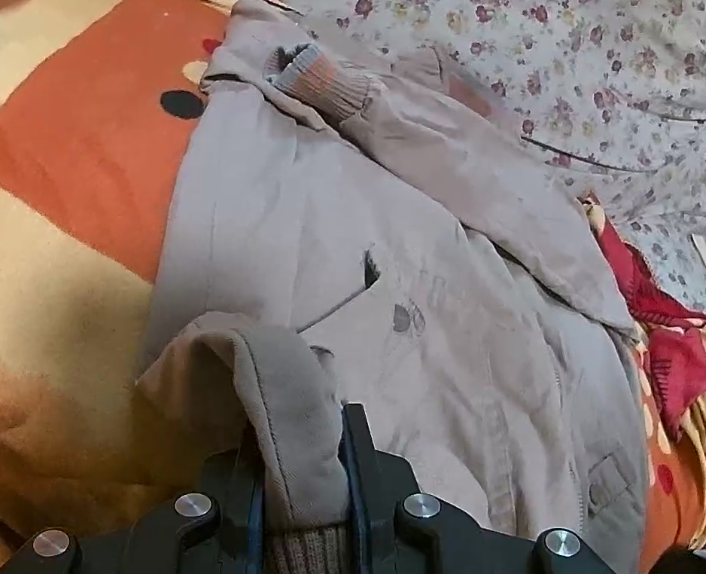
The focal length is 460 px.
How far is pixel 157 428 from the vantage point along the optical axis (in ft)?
0.504

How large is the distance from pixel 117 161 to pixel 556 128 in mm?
569

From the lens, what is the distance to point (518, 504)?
201 mm

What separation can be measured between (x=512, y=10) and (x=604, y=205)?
1.092 feet

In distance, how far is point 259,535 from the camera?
0.249 feet

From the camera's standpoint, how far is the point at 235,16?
0.337 metres

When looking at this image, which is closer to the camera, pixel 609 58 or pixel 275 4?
pixel 275 4

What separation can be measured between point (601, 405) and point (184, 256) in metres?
0.325

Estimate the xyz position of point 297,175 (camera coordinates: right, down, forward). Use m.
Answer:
(-0.029, -0.061, 0.247)

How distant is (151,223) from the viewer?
0.627 ft

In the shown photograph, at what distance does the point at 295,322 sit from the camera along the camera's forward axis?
0.197 m

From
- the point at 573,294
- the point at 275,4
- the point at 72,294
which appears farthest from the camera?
the point at 275,4

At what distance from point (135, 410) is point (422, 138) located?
231 millimetres

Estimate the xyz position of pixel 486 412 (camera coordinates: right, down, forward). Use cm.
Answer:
(7.0, 6.3, 22.7)

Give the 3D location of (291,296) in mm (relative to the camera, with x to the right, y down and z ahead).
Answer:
(-27, 4, 202)

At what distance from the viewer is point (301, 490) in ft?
0.284

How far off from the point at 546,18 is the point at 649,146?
290mm

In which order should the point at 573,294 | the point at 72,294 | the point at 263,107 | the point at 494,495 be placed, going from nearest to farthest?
1. the point at 72,294
2. the point at 494,495
3. the point at 263,107
4. the point at 573,294

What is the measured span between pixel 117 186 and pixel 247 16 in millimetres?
228

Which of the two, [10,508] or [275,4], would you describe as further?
[275,4]

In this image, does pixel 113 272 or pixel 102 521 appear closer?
pixel 102 521

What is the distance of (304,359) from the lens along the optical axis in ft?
0.356

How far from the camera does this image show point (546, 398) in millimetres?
234
